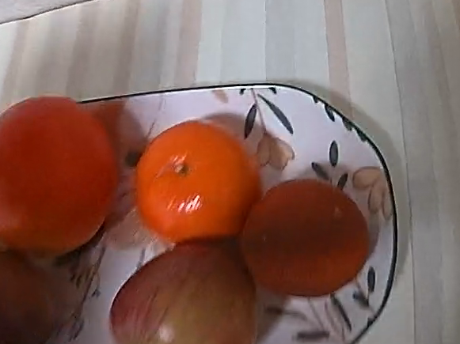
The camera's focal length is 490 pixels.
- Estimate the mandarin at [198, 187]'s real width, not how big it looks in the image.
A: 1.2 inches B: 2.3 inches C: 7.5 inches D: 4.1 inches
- B: 2.3 inches
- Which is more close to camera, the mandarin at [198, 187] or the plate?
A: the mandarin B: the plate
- A: the mandarin
